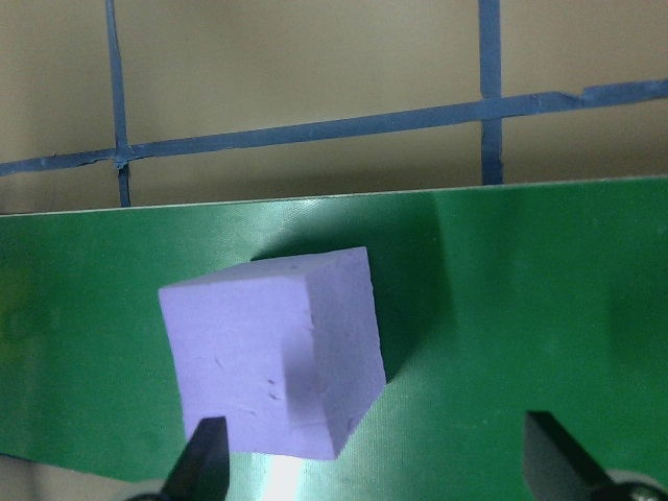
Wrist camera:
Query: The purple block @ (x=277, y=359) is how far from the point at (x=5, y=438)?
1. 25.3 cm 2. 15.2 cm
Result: 1
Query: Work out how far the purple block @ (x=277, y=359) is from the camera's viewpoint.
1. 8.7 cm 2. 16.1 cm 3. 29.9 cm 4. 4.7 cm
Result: 2
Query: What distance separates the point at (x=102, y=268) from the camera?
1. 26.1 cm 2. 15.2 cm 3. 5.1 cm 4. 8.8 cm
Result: 1
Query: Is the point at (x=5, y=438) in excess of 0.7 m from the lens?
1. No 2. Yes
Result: 1
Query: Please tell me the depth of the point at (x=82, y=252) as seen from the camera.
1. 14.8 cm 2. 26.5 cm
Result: 2
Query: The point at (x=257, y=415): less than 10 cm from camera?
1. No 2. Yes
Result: 1
